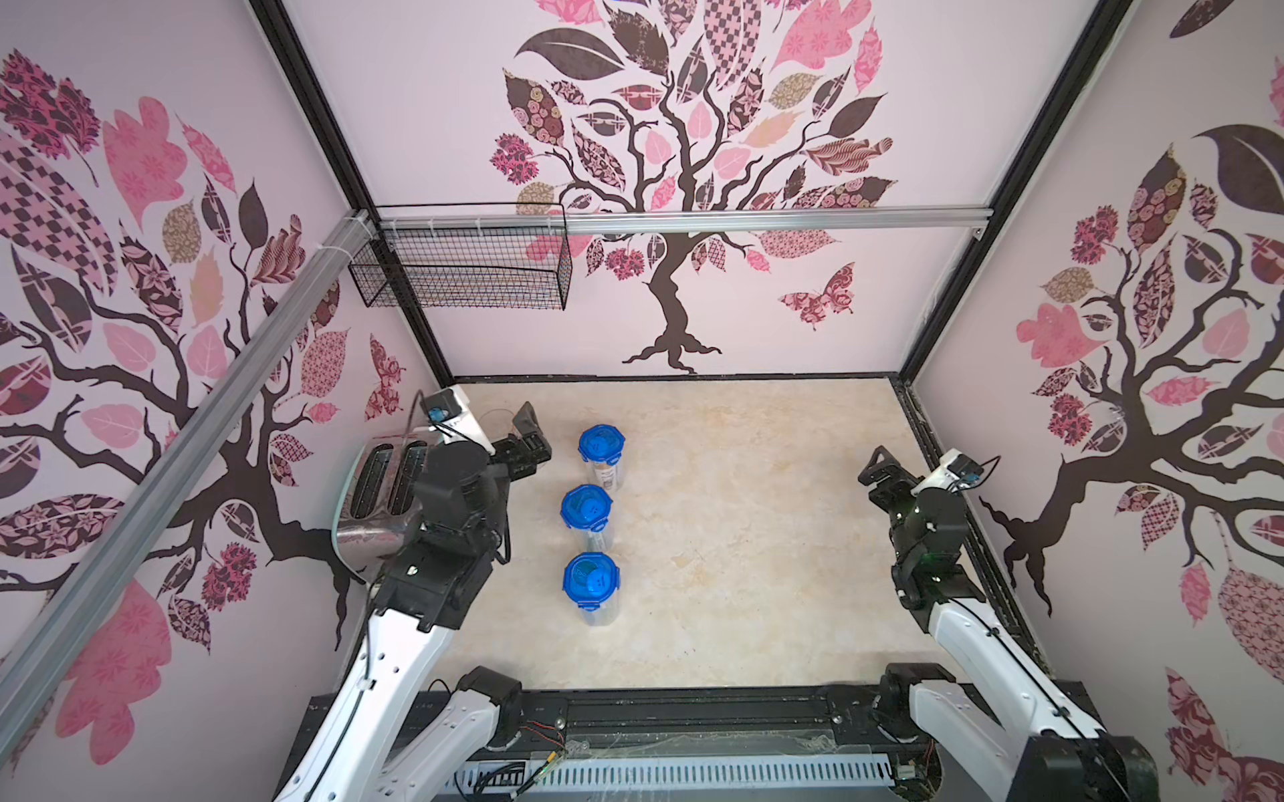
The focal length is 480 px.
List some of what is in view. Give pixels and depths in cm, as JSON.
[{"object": "far blue lid container", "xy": [603, 446], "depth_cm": 92.2}]
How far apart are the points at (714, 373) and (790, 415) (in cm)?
22.8
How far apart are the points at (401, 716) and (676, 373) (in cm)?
96.8
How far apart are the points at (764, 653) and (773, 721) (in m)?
0.098
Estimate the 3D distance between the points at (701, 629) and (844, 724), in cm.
25.7
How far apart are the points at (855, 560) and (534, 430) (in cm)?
67.1
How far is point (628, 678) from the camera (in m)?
0.800
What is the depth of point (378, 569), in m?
0.965
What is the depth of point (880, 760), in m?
0.727
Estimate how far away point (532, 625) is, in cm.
85.9
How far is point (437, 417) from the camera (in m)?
0.527
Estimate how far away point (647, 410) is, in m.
1.177
